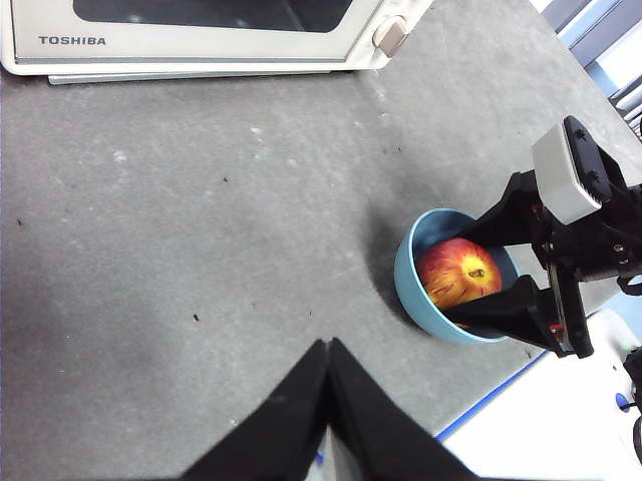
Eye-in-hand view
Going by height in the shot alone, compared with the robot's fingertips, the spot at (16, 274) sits higher.
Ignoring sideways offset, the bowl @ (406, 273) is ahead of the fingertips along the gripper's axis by 0.222 m.
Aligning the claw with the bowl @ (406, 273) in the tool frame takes 0.061 m right and 0.078 m down.
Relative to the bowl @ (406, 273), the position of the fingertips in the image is lower.
